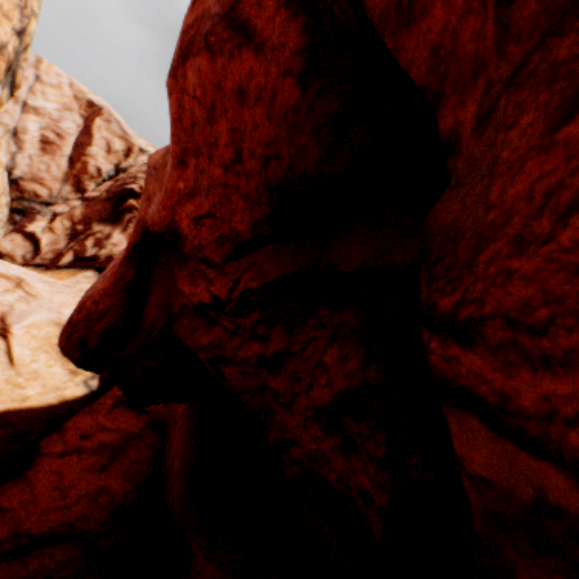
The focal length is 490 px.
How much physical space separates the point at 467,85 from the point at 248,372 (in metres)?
5.17

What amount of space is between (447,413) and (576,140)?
5.44 feet

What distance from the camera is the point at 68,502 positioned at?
14.9 metres

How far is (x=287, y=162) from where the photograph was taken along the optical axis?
4.83 meters

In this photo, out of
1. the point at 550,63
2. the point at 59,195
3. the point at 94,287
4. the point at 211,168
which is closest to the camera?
the point at 550,63

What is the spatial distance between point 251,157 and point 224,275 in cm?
237

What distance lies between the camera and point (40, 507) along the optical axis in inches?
581

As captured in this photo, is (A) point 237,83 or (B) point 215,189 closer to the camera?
(A) point 237,83

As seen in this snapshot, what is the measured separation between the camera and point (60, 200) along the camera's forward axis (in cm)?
3313

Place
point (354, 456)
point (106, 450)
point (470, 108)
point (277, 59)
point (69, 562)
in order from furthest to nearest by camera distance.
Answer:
point (106, 450), point (69, 562), point (354, 456), point (277, 59), point (470, 108)

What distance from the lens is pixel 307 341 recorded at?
600cm

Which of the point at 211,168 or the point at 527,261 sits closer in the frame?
the point at 527,261

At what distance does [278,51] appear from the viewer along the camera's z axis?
168 inches

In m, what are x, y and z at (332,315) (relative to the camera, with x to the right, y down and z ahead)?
(0.51, 0.30, 5.57)

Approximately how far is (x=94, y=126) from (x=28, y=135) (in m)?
4.53

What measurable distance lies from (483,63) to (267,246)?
4298 millimetres

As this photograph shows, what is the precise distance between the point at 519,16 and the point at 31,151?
38337 millimetres

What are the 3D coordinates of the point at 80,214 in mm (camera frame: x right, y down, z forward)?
(-10306, -3712, 25316)

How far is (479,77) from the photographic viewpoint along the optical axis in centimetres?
278

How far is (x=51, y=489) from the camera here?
601 inches

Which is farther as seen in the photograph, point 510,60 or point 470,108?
point 470,108

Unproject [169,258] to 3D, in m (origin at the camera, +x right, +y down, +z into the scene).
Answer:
(-2.19, -0.56, 9.30)

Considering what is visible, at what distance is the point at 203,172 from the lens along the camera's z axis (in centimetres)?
643
